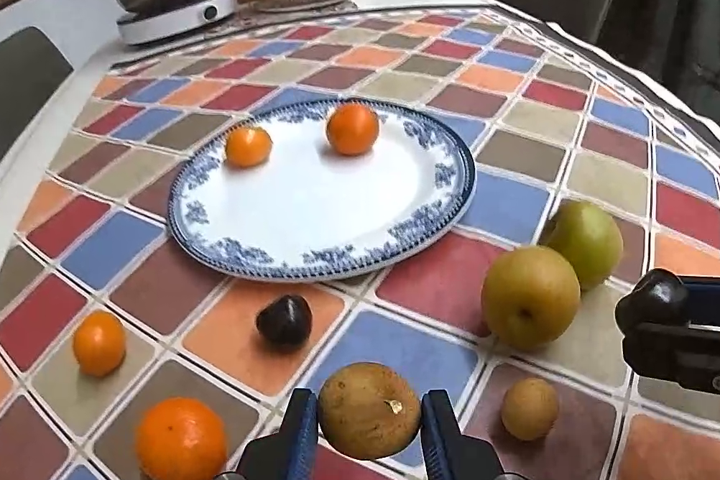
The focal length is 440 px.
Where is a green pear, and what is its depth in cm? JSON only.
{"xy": [586, 241], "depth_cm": 20.5}
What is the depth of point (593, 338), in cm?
21.4
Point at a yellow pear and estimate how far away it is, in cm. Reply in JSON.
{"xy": [530, 297], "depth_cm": 18.5}
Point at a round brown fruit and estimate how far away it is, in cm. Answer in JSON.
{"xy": [368, 410], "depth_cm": 10.8}
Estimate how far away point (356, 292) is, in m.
0.243
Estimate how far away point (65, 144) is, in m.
0.419
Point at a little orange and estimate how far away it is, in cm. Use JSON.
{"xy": [99, 343], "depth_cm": 19.9}
